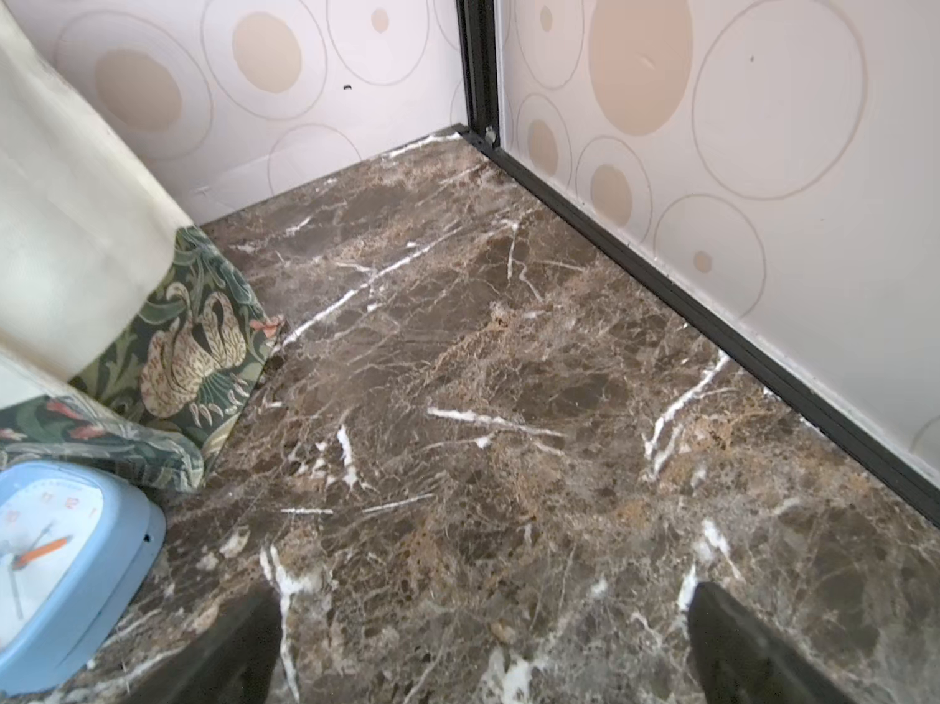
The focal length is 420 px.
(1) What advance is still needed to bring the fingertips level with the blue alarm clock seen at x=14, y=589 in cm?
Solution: 6.5 cm
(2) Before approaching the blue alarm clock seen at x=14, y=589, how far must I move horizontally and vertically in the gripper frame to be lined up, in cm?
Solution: 21.5 cm left, 8.1 cm down
